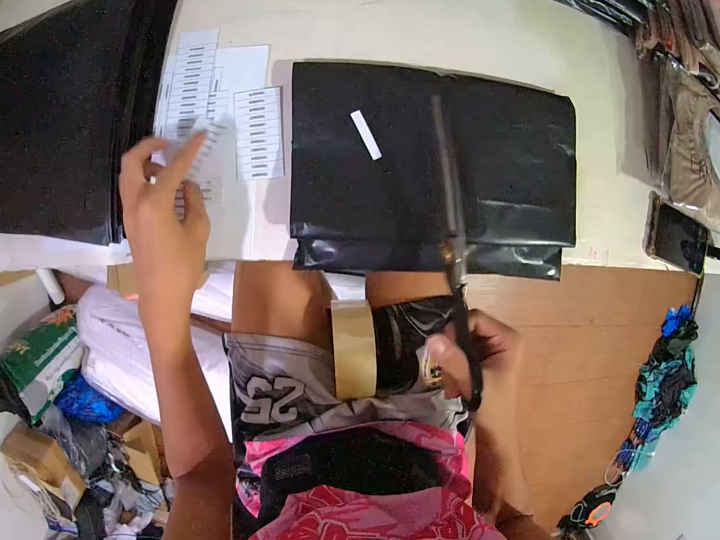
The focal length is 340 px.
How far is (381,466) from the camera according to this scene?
15.44 inches

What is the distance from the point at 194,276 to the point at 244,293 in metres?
0.151

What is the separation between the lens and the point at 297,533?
21.7cm

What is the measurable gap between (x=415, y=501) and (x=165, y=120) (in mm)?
457

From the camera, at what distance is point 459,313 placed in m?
0.263

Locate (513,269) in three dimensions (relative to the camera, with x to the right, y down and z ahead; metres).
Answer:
(0.152, -0.002, 0.315)

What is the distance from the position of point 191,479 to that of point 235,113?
36.3 centimetres

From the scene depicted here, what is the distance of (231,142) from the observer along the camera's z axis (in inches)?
11.38

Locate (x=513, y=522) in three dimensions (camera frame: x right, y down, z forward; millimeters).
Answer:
(195, 302, 303)

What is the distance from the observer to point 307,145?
0.279 m

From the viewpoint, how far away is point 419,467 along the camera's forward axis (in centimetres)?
40.1

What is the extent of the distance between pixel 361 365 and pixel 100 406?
138.0 centimetres

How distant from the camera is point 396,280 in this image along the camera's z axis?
444mm

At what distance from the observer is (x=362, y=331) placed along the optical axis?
1.301 ft

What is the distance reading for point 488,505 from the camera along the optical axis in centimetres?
31.6

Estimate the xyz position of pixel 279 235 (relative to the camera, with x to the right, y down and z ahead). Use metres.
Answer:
(-0.075, -0.032, 0.313)

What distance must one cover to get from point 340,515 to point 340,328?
0.210 m

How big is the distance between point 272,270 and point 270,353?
9.9cm
